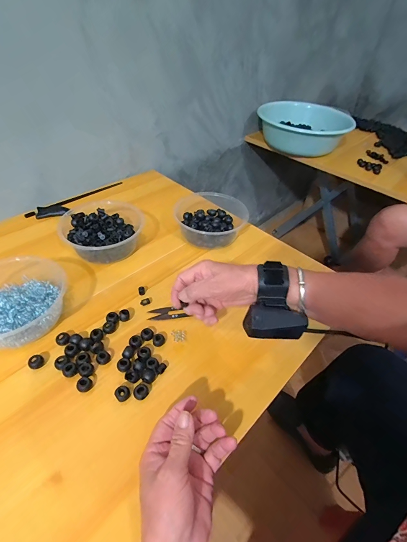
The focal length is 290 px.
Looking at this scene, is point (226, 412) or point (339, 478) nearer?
point (226, 412)

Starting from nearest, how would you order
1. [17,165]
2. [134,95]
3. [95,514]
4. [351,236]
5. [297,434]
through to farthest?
[95,514] → [17,165] → [134,95] → [297,434] → [351,236]

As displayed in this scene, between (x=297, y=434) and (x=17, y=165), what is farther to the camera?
(x=297, y=434)

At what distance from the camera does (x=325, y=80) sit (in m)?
1.064

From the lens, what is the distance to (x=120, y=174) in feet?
2.248

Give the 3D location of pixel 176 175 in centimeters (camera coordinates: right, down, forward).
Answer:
(-7.8, -27.5, 82.6)

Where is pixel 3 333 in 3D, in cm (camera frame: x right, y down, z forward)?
(-25.0, 7.9, 35.9)

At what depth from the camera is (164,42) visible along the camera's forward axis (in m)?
0.593

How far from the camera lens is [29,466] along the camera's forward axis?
0.282 m

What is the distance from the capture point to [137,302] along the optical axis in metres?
0.440

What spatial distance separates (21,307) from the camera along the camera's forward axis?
15.51 inches

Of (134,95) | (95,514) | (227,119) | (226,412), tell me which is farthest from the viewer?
(227,119)

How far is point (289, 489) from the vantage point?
0.663m

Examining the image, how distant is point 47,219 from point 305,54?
93.4 cm

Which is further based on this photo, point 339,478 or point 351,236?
point 351,236

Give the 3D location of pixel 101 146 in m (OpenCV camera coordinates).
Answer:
(-0.222, -0.273, 0.625)

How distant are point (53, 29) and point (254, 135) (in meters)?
0.588

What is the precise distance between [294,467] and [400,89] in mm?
1439

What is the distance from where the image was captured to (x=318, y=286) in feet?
1.087

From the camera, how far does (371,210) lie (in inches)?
42.65

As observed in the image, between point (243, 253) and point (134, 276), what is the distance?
22.6 centimetres

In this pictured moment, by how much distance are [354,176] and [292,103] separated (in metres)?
0.316

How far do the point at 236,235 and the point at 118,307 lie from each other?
0.811ft
